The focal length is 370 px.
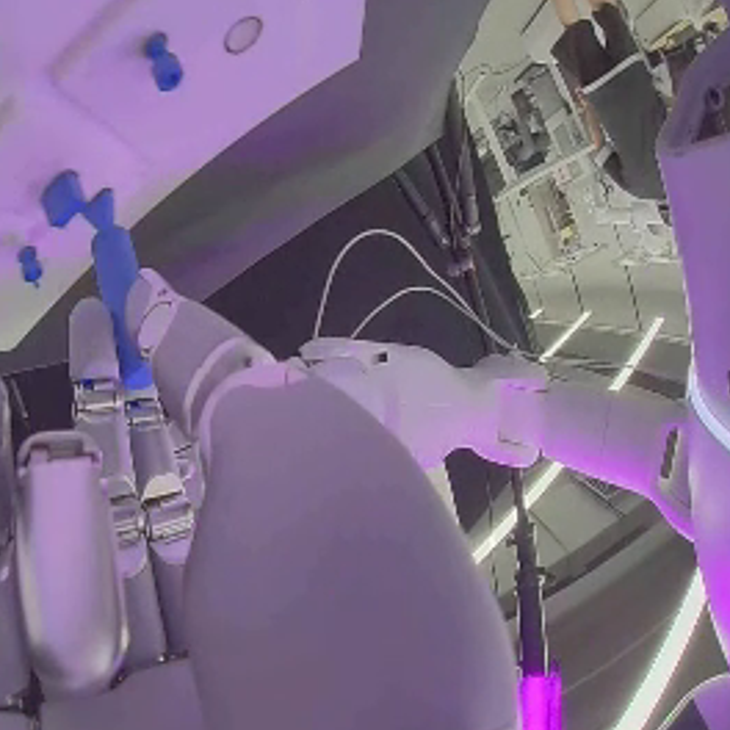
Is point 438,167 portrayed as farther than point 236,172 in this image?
Yes

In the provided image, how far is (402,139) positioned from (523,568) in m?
0.610

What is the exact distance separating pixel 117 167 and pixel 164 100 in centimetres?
4.9

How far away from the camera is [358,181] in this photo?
614 millimetres

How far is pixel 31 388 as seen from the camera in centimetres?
69.1

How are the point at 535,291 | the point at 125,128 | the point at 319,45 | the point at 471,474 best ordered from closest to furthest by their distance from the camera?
the point at 125,128 → the point at 319,45 → the point at 471,474 → the point at 535,291

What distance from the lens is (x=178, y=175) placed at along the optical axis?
25.1cm

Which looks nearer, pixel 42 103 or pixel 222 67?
pixel 42 103

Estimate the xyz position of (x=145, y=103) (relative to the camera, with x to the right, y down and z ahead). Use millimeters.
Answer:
(-105, -117, 160)

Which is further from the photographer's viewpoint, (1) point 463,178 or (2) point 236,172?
(1) point 463,178

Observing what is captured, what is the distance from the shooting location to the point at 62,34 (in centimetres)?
9.3

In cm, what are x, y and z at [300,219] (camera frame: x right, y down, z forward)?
(-10.1, -19.8, 61.8)

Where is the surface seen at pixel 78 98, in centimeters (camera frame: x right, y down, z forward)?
(-11.8, -10.6, 12.2)

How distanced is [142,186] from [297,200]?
308 mm

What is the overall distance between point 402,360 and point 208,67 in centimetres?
27.2

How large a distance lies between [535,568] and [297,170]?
649mm

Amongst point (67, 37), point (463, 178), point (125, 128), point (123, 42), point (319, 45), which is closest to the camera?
point (67, 37)

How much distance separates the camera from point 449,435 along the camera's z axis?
1.397 ft

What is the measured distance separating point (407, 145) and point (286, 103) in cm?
36.0

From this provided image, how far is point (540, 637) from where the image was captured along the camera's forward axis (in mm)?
573

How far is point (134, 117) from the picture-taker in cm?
16.2

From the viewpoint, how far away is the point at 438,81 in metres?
0.415

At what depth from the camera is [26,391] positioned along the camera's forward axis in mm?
678
